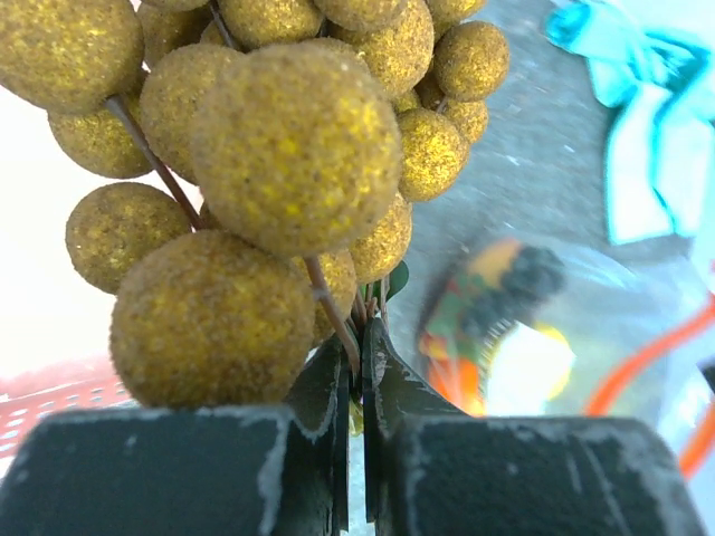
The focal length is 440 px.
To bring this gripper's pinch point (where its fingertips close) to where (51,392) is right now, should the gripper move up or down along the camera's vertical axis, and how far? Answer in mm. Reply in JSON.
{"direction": "down", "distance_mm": 70}

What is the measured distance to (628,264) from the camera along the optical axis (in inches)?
26.17

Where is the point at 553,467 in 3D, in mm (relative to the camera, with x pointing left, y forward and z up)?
(-13, 31, -14)

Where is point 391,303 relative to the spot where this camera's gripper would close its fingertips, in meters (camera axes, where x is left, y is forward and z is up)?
(-0.030, 0.300, -0.018)

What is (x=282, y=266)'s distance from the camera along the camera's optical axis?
0.061 meters

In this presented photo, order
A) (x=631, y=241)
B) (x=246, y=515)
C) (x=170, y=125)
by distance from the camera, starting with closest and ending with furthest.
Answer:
(x=246, y=515) < (x=170, y=125) < (x=631, y=241)

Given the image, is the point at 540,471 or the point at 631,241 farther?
the point at 631,241

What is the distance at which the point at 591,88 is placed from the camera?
589 mm

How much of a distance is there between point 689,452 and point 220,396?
1.218ft

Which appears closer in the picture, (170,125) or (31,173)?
(170,125)

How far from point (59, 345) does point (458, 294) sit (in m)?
0.343

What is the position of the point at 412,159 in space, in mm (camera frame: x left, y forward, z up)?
(-12, 113, 28)

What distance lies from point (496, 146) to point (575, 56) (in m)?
0.194

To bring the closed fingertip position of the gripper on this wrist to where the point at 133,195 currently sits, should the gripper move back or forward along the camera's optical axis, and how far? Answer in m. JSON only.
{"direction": "back", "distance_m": 0.062}

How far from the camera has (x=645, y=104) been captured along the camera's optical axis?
61.1 cm

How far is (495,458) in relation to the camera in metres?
0.031

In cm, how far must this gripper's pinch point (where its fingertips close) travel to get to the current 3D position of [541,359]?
20.5

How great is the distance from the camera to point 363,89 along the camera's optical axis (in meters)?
0.052

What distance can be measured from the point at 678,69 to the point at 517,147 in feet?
1.057

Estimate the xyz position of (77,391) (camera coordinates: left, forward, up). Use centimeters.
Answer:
(20.4, 30.7, -8.8)

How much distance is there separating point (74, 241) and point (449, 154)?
0.287ft

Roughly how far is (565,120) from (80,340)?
1.930 feet

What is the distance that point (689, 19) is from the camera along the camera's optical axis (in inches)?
23.23

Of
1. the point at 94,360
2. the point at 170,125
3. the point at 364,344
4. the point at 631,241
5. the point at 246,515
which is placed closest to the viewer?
the point at 246,515

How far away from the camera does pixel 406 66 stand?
4.05 inches

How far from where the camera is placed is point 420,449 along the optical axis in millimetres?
32
